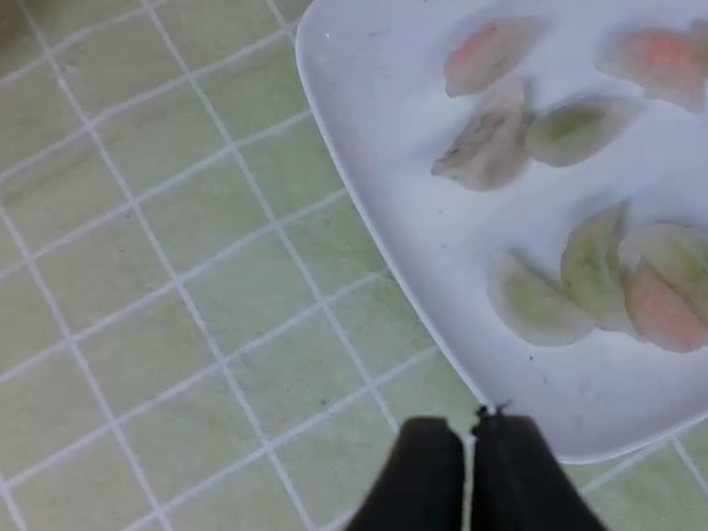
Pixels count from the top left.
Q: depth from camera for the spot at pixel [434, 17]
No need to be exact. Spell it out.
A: four hundred eighty-two millimetres
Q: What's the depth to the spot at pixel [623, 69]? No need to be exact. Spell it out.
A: four hundred seventy-two millimetres
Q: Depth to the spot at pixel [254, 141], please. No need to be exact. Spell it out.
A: four hundred eighty millimetres
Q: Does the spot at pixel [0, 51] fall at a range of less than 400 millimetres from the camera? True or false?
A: false
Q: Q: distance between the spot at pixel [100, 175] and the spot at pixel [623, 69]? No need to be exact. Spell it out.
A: two hundred thirty millimetres
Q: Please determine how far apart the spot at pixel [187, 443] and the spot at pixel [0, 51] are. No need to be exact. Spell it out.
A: one hundred ninety-four millimetres
